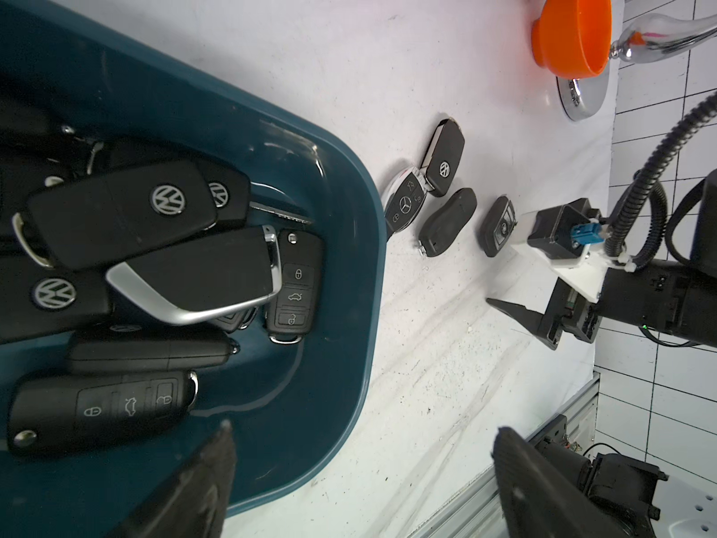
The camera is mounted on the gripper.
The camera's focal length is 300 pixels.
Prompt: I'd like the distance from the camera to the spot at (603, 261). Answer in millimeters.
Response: The depth is 268 mm.

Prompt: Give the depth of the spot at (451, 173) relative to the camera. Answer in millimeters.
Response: It's about 296 mm away.

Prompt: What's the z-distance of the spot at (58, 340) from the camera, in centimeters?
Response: It's 13.6 cm away.

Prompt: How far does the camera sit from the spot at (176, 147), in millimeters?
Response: Approximately 152 mm.

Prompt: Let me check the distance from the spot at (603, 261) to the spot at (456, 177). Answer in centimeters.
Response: About 14.9 cm, straight-line.

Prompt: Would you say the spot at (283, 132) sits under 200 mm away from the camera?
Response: Yep

